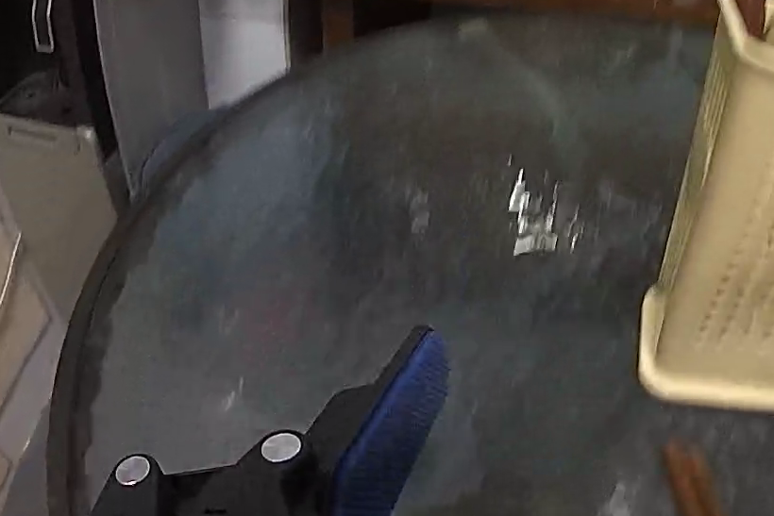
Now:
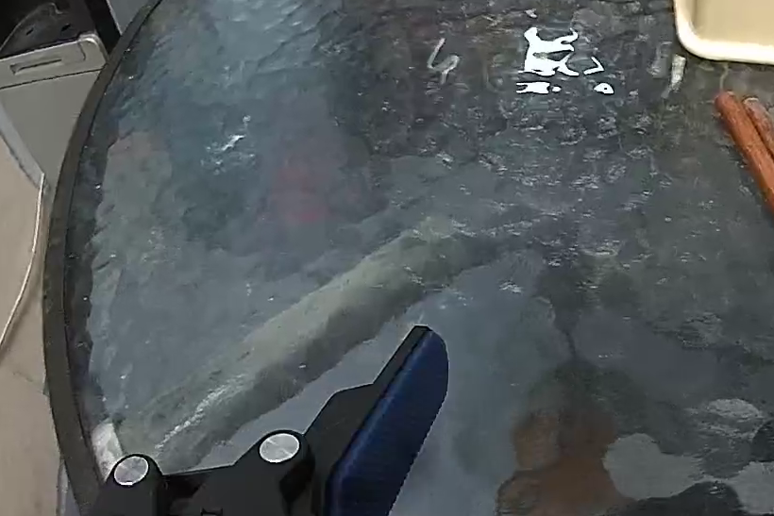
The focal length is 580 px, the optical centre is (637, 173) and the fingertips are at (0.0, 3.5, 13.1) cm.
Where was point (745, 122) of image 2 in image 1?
[684, 473]
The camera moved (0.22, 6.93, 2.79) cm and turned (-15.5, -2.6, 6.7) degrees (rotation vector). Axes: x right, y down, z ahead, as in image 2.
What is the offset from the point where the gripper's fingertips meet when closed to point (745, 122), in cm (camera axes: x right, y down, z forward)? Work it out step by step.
Match in image 1: (684, 473)
Lens distortion: too large to triangulate
Estimated depth ≈ 19.6 cm
Right of the camera = (x - centre x) · depth / focal length = (745 - 637) · 19.6 / 580 = 3.6 cm
Down from the camera = (y - centre y) · depth / focal length = (122 - 173) · 19.6 / 580 = -1.7 cm
Offset = (right, down, depth) - fingertips = (3.6, -1.7, 19.6) - (0.0, 3.5, 13.1) = (3.6, -5.2, 6.5) cm
Would the fingertips close on that exact spot? no
